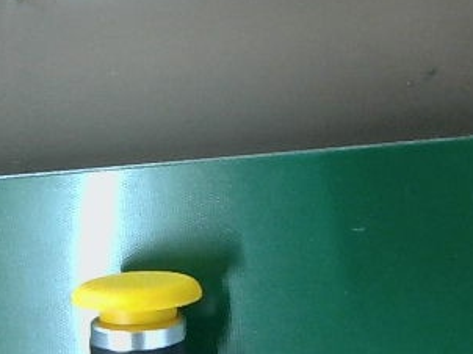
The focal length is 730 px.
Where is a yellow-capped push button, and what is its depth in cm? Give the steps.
Pixel: (141, 299)
Opposite edges: (72, 299), (198, 299)
Apparent span = 198 - 72 = 126 px
Actual span ≈ 3.9 cm
Distance = focal length · actual span / apparent span = 730 · 3.9 / 126 = 22.6 cm
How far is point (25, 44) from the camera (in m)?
0.329
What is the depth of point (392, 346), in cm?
22.6
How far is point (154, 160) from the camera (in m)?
0.315
